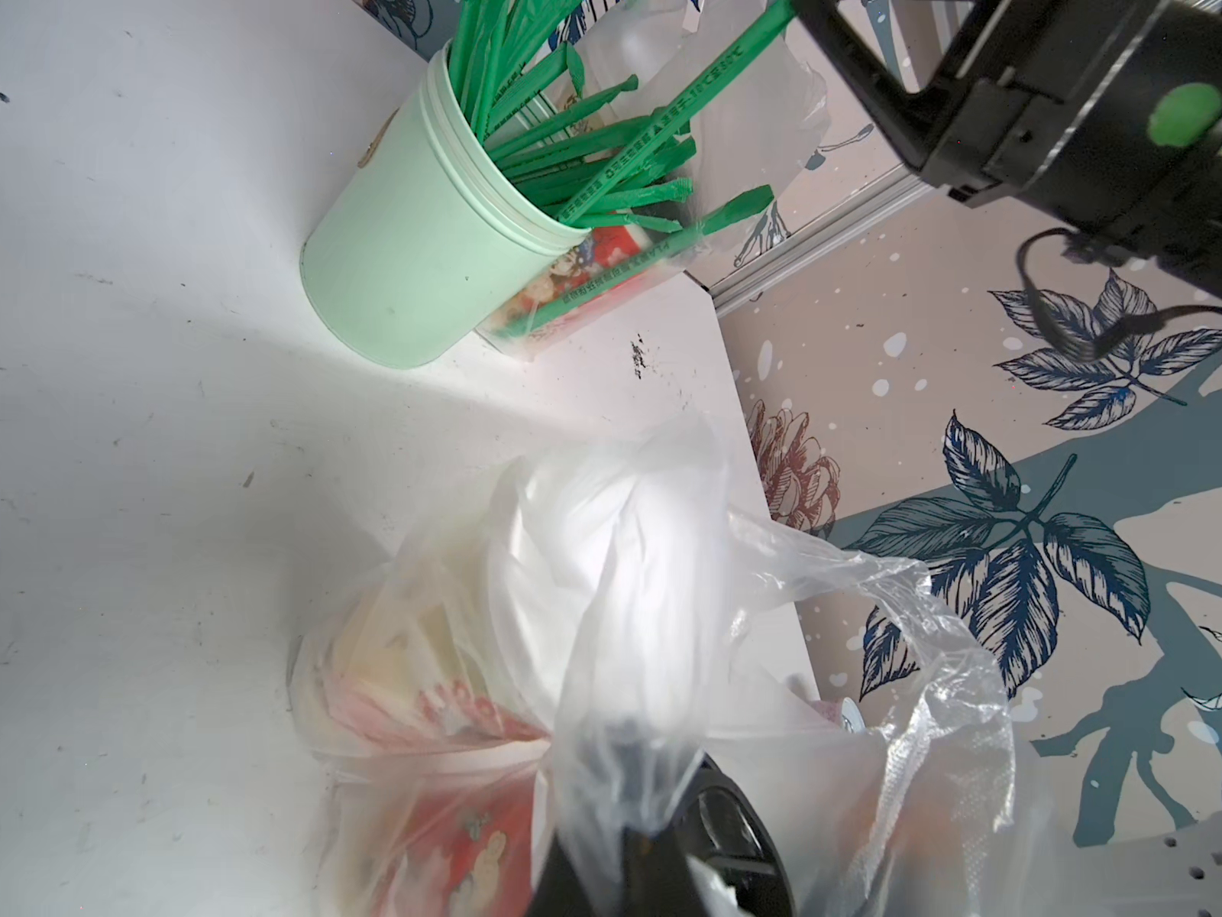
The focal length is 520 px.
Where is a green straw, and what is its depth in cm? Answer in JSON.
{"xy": [751, 202], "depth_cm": 29.9}
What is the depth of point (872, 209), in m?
0.795
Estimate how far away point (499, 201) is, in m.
0.246
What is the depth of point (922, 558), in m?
0.677
